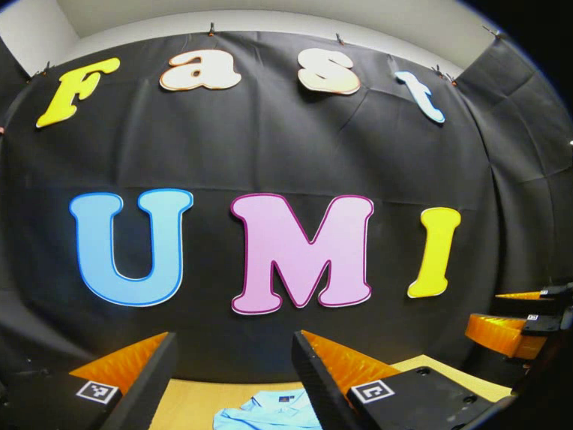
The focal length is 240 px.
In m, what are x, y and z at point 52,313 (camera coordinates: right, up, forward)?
(-0.639, -0.318, 0.375)

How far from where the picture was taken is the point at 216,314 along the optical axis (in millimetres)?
510

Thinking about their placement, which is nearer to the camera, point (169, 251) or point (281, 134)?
point (169, 251)

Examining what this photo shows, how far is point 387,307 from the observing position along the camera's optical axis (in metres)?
0.583

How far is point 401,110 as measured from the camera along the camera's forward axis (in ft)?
2.003

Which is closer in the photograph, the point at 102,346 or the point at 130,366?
the point at 130,366

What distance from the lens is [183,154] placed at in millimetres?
504

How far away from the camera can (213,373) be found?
53.1cm

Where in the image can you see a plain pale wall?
[251,20]

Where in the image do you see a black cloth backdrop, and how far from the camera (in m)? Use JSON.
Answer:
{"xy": [236, 154], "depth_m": 0.538}

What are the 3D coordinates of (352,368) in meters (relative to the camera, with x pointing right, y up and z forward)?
(0.037, -0.081, 0.091)

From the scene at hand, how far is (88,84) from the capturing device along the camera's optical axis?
46.3cm

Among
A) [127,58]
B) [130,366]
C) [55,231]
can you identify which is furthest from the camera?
[127,58]

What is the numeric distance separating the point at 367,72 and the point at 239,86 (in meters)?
0.452

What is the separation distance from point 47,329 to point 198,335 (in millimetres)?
508

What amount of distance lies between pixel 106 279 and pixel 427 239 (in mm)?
842

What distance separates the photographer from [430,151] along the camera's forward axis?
1.999 feet

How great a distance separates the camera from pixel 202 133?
518 mm

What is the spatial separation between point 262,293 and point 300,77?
26.60 inches
